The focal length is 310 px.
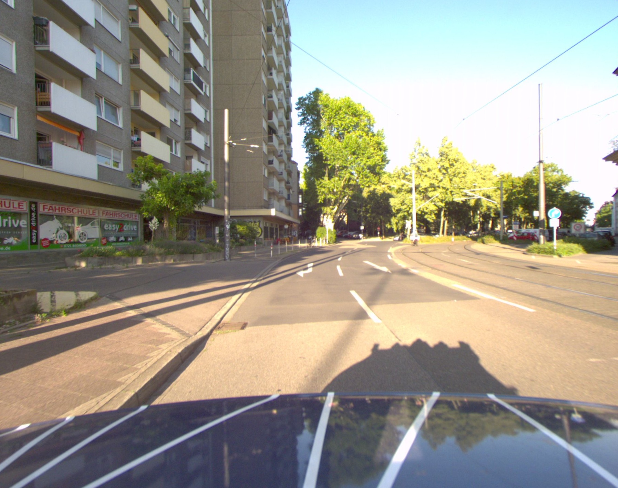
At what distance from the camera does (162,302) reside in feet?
24.8

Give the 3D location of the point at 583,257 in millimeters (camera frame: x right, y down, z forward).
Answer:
(13857, 663, 14613)

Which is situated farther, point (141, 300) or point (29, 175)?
point (29, 175)

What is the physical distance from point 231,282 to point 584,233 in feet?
90.2

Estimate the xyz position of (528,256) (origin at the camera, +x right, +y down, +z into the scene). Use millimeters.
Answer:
(11249, 652, 15046)

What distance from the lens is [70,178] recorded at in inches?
590

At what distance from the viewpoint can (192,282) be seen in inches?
412

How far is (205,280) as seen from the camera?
11.0m

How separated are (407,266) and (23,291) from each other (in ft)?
39.7

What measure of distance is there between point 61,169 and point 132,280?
28.5ft

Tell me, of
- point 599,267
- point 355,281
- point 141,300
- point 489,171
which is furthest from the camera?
point 489,171

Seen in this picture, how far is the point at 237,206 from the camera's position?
35.5m

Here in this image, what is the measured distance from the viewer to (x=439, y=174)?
4983 cm

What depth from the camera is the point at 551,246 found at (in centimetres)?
1719

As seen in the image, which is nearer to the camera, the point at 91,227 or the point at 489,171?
the point at 91,227

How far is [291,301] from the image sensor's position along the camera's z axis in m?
7.94

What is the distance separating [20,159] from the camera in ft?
47.1

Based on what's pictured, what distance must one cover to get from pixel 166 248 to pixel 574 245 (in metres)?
23.5

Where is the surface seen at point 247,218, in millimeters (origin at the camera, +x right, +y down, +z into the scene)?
(-6744, -2872, 35574)

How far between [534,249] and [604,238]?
8845mm

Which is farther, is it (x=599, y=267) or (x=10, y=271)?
(x=10, y=271)

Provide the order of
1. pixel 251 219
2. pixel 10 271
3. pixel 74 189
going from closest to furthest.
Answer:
pixel 10 271
pixel 74 189
pixel 251 219

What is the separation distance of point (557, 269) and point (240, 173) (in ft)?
102
